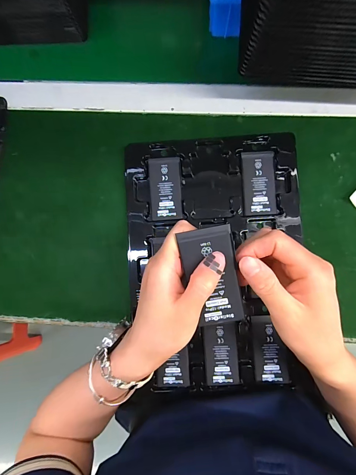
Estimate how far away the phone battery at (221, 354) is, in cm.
33.5
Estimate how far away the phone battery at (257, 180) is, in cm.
34.4
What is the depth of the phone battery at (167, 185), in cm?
35.1
